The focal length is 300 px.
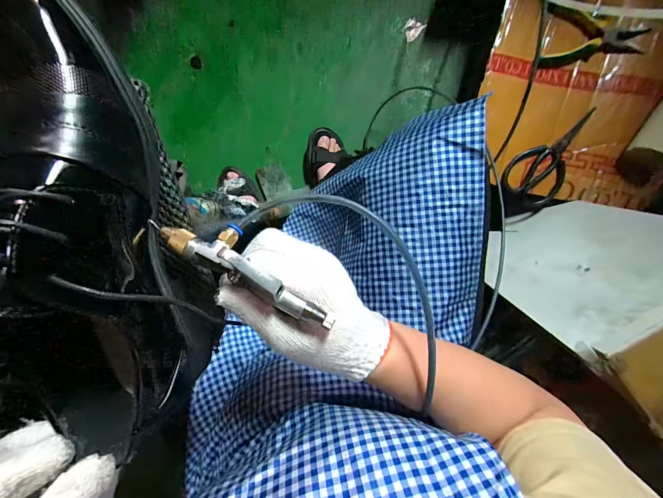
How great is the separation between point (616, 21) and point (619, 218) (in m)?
0.415

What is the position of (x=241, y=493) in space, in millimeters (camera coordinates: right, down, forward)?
(-62, 167, 208)

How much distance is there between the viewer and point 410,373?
244 mm

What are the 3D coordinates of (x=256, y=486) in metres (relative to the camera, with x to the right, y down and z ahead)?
(-0.052, 0.164, 0.210)

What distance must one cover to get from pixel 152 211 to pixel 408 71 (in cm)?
82.2

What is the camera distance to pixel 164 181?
21.8 centimetres

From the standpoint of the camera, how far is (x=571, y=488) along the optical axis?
196 mm

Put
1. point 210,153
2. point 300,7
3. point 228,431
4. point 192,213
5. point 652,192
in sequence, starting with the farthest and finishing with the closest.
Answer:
point 210,153, point 300,7, point 652,192, point 228,431, point 192,213

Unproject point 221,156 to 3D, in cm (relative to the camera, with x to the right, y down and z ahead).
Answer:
(-33.3, -27.8, 91.6)

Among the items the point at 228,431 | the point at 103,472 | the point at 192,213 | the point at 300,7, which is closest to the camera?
the point at 103,472

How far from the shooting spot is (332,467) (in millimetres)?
205

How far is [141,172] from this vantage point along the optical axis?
20.1 cm

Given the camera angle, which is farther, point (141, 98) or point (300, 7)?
point (300, 7)

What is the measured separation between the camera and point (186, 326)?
0.218m

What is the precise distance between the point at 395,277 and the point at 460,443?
19.3 centimetres

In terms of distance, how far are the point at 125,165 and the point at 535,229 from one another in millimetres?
710

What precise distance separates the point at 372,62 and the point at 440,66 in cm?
17.8

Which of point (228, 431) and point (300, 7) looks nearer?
point (228, 431)

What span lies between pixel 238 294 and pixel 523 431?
257mm

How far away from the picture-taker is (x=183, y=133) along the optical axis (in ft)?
3.004

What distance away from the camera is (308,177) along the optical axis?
0.806 metres

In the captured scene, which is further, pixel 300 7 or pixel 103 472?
pixel 300 7

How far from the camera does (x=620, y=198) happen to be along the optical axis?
1.945ft
